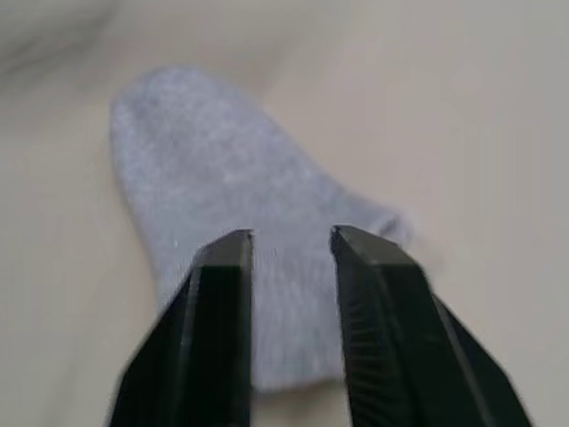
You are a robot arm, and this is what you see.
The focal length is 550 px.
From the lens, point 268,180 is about 20.8 cm away.
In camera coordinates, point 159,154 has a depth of 23.3 cm.
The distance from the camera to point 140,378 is 6.7 cm.
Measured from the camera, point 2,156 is 29.7 cm away.
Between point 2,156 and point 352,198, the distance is 20.7 cm.
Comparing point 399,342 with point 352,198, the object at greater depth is point 352,198.
